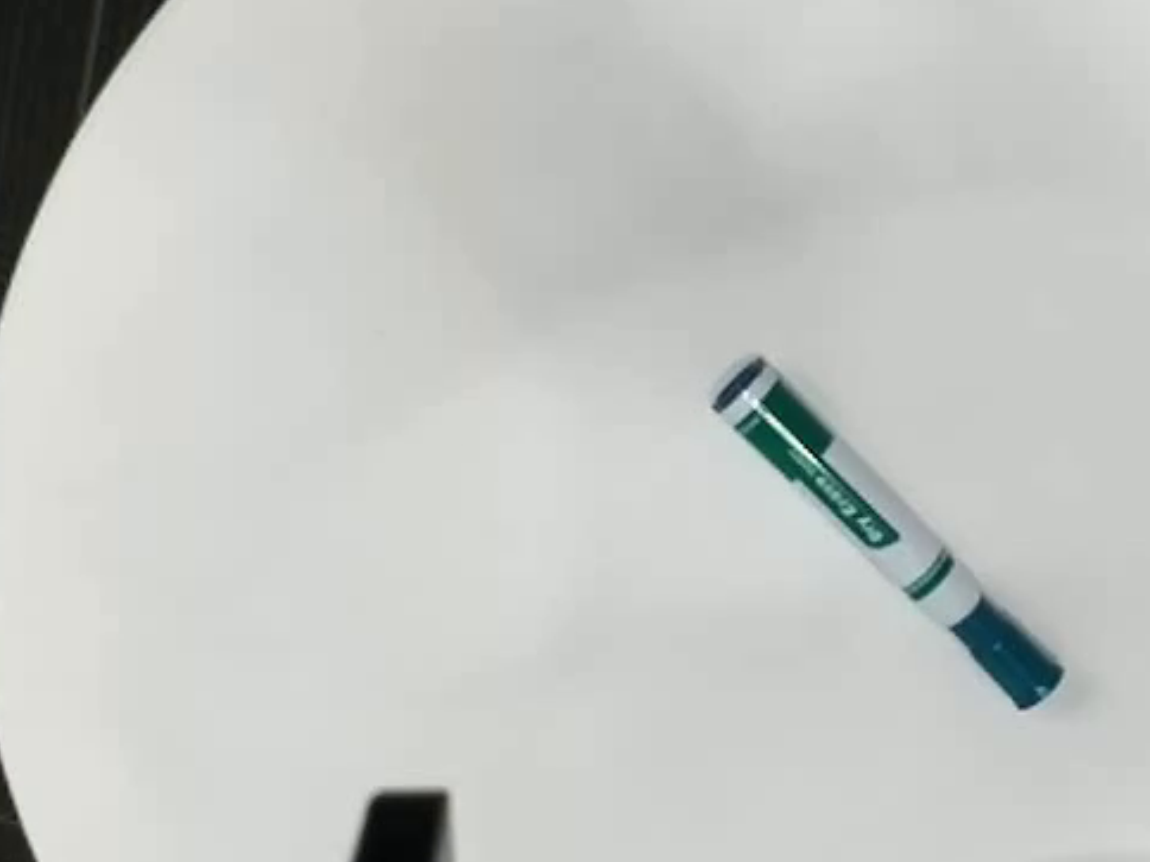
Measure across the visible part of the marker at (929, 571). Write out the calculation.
True span ≈ 13.7 cm
Opposite edges: (731, 376), (1051, 691)
Span in the image = √((1051 − 731)² + (691 − 376)²) = 449 px
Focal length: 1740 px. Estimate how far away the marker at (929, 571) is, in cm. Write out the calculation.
Distance from the camera = focal length × true span / span in the image = 1740 × 13.7 / 449 = 53.1 cm
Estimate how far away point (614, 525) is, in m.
0.538
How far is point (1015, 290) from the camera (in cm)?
48.7
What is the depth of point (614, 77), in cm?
48.1
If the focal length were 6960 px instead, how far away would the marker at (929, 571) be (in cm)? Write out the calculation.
Distance from the camera = focal length × true span / span in the image = 6960 × 13.7 / 449 = 212.4 cm
